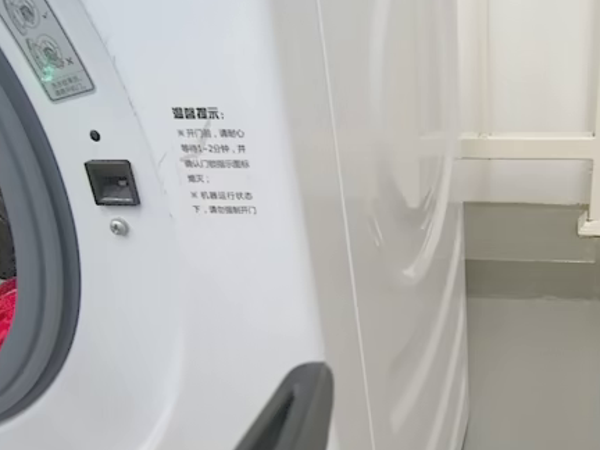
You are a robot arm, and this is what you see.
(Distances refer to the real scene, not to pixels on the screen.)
The spot at pixel (385, 59) to the spot at pixel (378, 354), how far? Reply in plain English.
=> roughly 17.9cm
camera to the spot at pixel (385, 59) distance pls
Reply in plain English.
=> The camera is 42.7cm from the spot at pixel (385, 59).
Distance of the spot at pixel (495, 418) from the lens? Reply in plain English.
=> It's 86.1cm away.
Between the spot at pixel (536, 106) and the spot at pixel (485, 188), how far is it? Reply in plain English.
=> Approximately 19.3cm.
What's the distance to the spot at pixel (536, 106) from the camera position? Reply in plain English.
=> Depth: 127.2cm.
